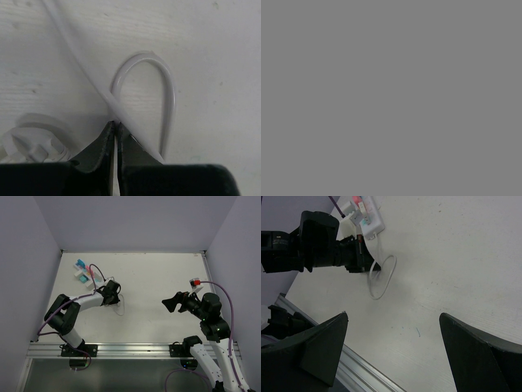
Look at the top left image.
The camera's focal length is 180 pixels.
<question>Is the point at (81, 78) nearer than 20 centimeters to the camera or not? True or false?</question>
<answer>True.</answer>
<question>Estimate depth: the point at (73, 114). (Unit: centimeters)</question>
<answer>14.5 centimeters.</answer>
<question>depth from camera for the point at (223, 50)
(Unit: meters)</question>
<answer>0.165 meters.</answer>
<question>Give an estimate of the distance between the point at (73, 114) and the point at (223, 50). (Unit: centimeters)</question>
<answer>14.2 centimeters.</answer>
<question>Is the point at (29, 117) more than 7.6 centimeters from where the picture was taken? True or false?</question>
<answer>True.</answer>
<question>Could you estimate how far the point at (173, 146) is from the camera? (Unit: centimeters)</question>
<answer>18.2 centimeters.</answer>
